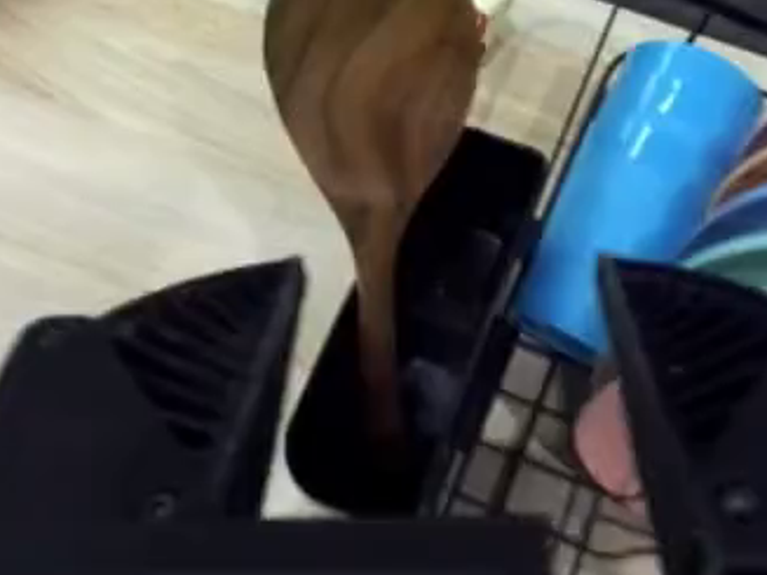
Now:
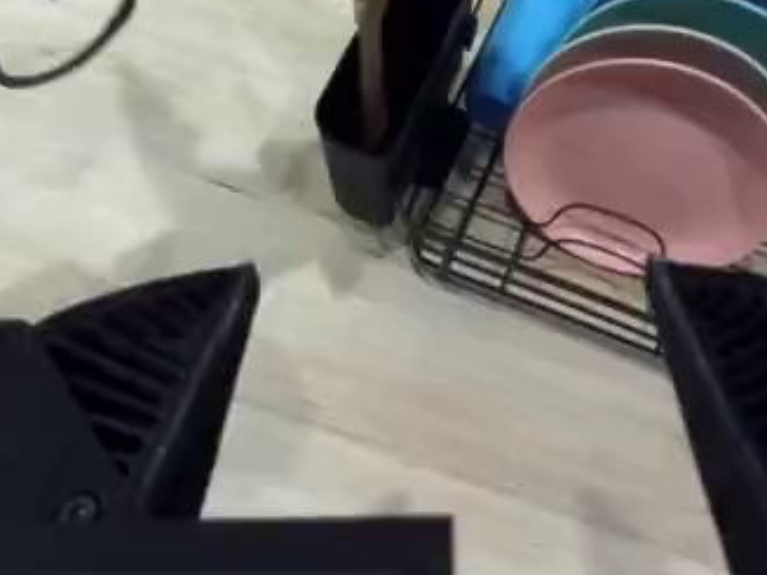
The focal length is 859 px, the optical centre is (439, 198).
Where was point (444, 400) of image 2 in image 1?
out of view
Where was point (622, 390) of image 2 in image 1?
out of view
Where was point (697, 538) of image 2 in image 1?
out of view
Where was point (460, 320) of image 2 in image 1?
out of view
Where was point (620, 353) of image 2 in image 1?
out of view
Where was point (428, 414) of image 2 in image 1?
out of view
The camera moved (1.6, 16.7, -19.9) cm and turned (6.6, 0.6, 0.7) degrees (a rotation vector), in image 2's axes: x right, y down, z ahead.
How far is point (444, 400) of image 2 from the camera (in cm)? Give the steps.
Match in image 1: out of view, so can't triangulate
Depth by eye ≈ 54.5 cm
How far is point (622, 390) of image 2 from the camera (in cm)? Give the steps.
Match in image 1: out of view, so can't triangulate
Depth by eye ≈ 56.1 cm
